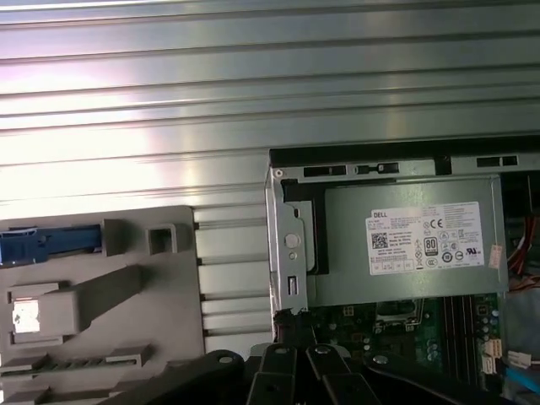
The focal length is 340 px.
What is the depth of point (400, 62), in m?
0.380
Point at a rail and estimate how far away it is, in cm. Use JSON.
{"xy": [46, 243], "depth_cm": 24.5}
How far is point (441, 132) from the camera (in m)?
0.379
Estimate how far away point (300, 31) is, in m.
0.377
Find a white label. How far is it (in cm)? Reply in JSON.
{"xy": [425, 241], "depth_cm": 21.8}
